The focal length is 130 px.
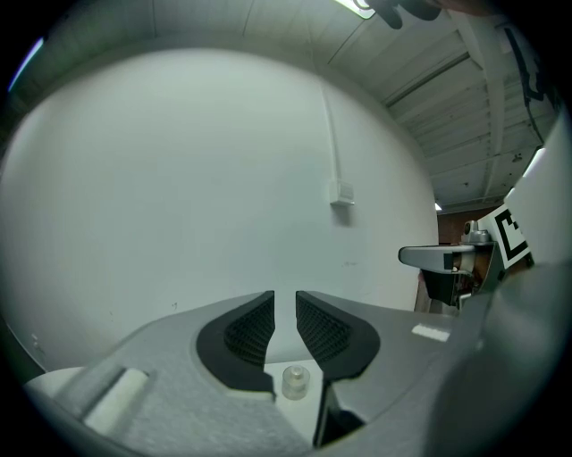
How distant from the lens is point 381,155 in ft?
2.28

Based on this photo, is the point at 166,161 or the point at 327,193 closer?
the point at 166,161

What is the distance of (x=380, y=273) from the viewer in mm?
571

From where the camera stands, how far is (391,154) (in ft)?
2.52

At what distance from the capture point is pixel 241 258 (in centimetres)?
35.2

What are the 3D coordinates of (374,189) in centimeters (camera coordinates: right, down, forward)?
(45.9, -19.4, 61.0)

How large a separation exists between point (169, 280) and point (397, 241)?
1.04 m

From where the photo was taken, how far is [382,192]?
25.26 inches

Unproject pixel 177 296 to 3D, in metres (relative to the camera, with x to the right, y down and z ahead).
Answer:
(-0.287, 0.185, 0.276)

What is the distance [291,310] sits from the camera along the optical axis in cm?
38.8

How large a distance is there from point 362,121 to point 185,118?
3.147 ft

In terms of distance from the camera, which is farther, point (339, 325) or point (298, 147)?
point (298, 147)

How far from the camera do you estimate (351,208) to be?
523 millimetres

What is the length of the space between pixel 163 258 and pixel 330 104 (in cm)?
98.7

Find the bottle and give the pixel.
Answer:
(294, 381)

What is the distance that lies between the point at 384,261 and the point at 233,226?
2.349 ft

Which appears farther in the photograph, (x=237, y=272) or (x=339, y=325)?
(x=237, y=272)

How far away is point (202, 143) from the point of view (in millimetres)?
331
